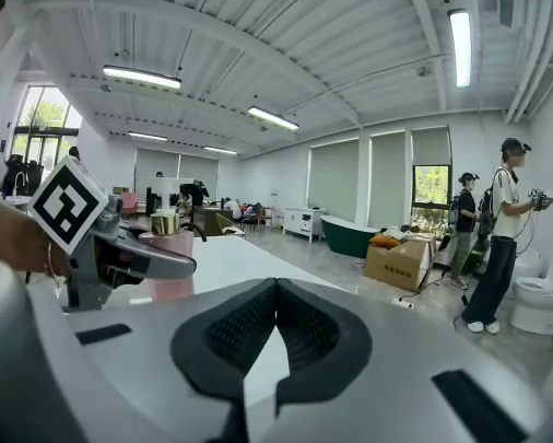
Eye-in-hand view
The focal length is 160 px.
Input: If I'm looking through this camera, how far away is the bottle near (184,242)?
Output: roughly 0.18 metres
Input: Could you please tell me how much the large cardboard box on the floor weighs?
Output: I'm sorry, but I can't tell the box's weight from a photo.
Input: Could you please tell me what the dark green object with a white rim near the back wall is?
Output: It appears to be a bathtub.
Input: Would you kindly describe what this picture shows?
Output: This is a wide-angle view from a gripper in a bright, white-walled room, with a white table, another gripper bearing a black-and-white marker on the left, and two people in caps standing on the right near a cardboard box, a green bathtub and a toilet.
